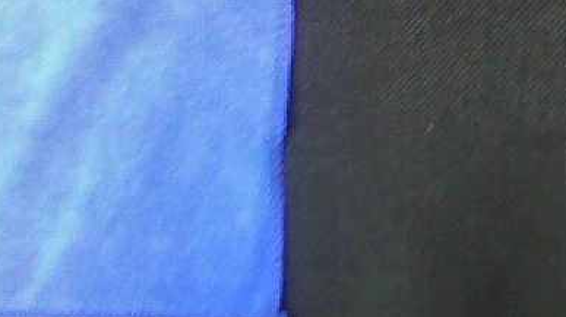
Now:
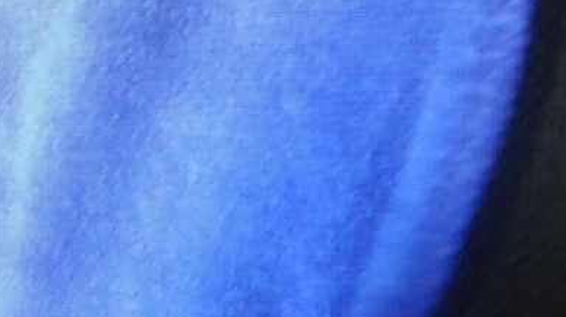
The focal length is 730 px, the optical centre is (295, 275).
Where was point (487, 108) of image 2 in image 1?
[286, 55]
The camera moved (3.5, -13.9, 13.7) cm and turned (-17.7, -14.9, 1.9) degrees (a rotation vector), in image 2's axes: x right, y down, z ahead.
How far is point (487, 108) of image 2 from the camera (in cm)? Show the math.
Match in image 1: (286, 55)
Lens distortion: small
Without the rotation = (286, 55) rotated by (17.7, 14.9, -1.9) degrees = (483, -243)
Shift in y = -243 - 108 = -351 px
Pixels from centre = -243 - 275 = -518 px
Depth = (focal length * move down - pixels from centre * move ahead) / shift = (730 * (-13.9) - (-518) * 13.7) / (-351) = (-10147 - (-7096.6)) / (-351) = -3050.4 / (-351) = 8.7 cm
